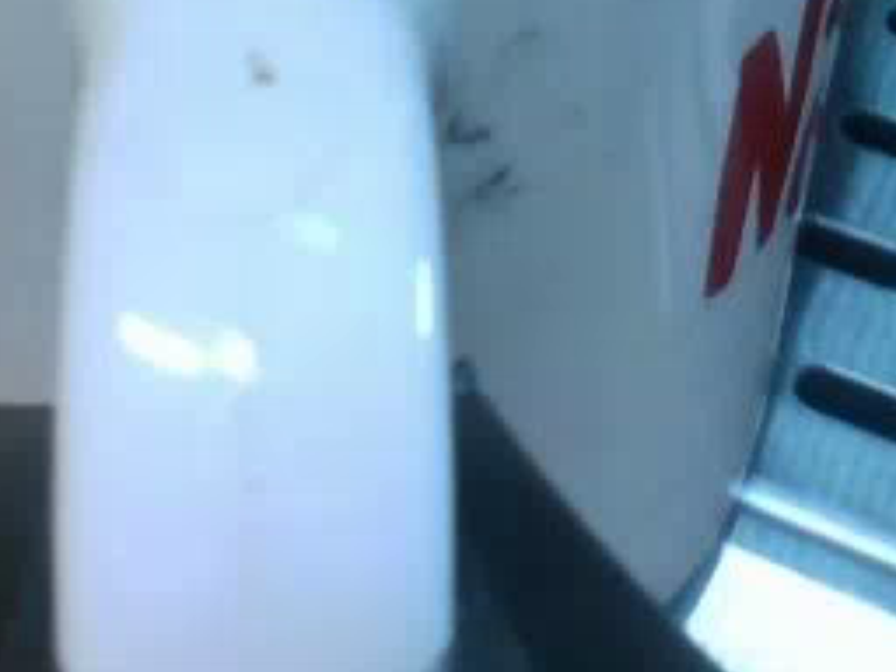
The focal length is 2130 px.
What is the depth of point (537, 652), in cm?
8.1
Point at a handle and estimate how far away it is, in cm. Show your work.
Location: (257, 453)
Opposite edges: (61, 378), (446, 378)
Apparent span = 446 - 61 = 385 px
Actual span ≈ 1.7 cm
Depth = focal length × actual span / apparent span = 2130 × 1.7 / 385 = 9.4 cm
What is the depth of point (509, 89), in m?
0.125
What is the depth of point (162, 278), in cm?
9.2
